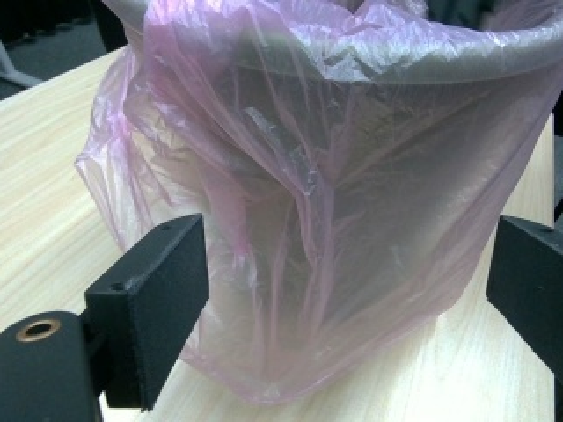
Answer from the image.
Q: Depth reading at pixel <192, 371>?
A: approximately 9.5 in
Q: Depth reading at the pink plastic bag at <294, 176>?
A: approximately 4.3 in
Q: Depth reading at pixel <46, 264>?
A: approximately 11.9 in
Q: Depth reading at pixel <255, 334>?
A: approximately 7.1 in
